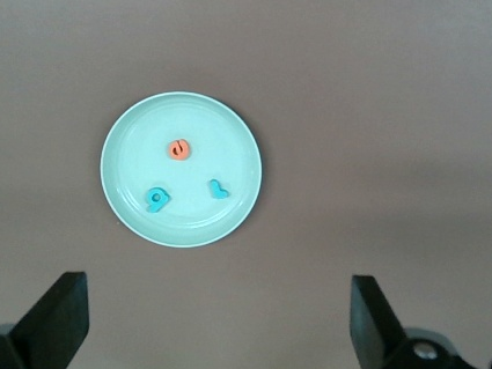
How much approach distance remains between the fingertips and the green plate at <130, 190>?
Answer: 40.4 centimeters along the approach axis.
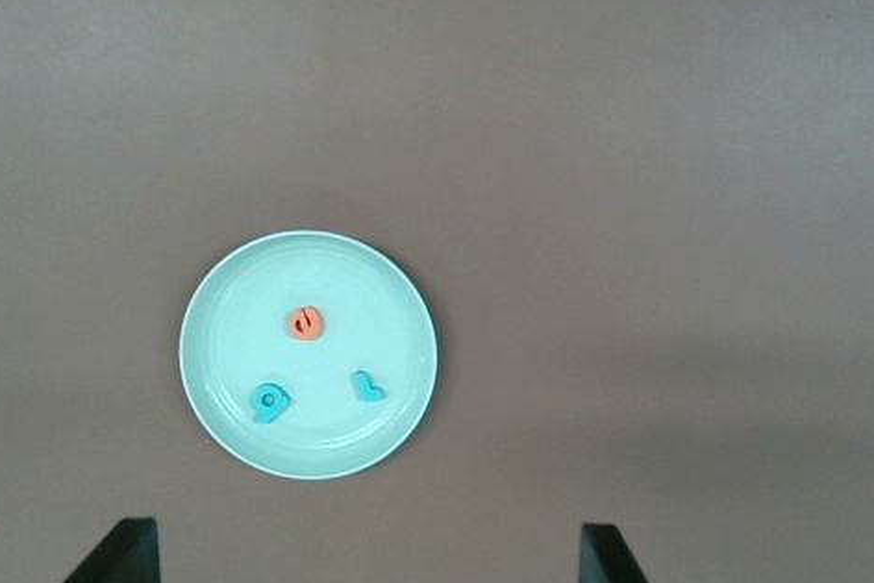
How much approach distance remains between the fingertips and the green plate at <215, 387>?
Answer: 40.1 centimeters along the approach axis.
